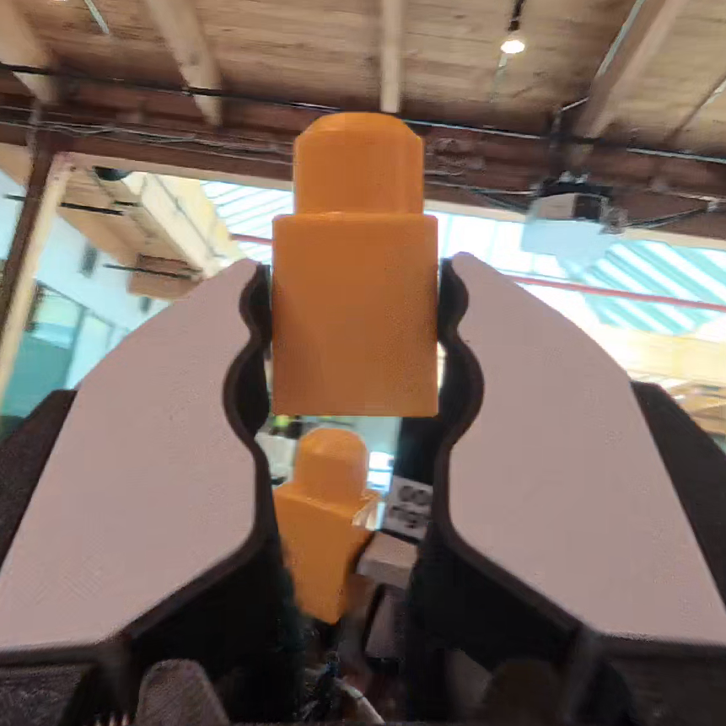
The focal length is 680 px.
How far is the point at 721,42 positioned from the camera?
3.412 meters

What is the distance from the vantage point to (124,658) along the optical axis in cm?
6.5

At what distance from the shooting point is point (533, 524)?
0.076 metres

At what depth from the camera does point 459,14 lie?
11.522 feet

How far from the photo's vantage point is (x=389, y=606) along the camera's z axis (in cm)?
26.0

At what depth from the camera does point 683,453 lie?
0.276ft

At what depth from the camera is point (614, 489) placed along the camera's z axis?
0.261 ft

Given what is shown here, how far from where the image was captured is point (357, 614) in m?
0.250

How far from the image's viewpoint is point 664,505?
0.255 feet
